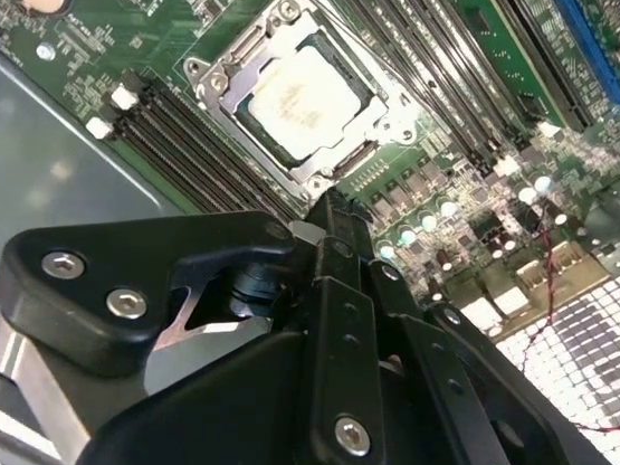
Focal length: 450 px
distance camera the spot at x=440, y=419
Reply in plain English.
The depth is 7.3 centimeters.

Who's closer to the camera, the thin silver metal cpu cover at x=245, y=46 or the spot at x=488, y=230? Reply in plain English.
That's the thin silver metal cpu cover at x=245, y=46.

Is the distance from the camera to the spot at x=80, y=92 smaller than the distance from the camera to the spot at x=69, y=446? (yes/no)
no

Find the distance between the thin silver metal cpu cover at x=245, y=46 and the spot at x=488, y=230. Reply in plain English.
Estimated: 15.6 centimeters.

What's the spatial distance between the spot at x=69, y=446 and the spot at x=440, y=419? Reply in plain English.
approx 5.7 centimeters

